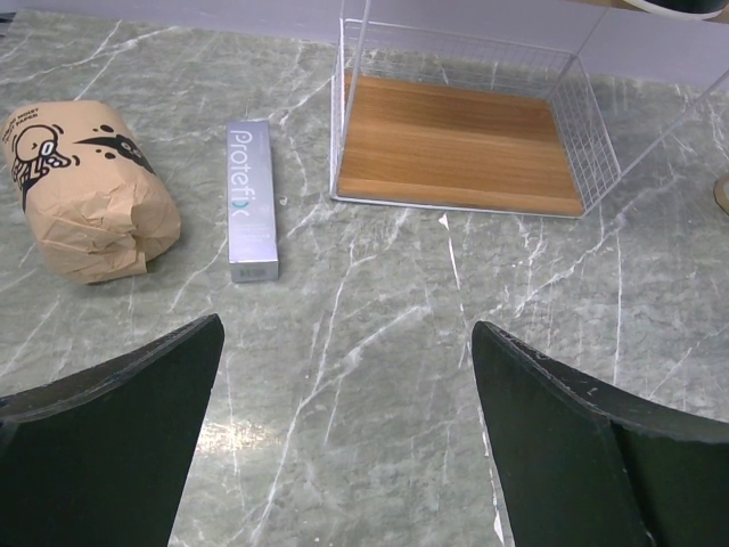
Checking: how far is the point at column 459, row 362 from my camera right now?
A) 26 inches
B) 7 inches
C) 11 inches
D) 17 inches
Answer:
D
i need the depth for the point at column 603, row 95
A) 52 inches
B) 13 inches
C) 26 inches
Answer:
C
Could you tell me how far apart the point at column 623, row 397 and the point at column 432, row 445 really are?
A) 18 inches
B) 13 inches
Answer:
B
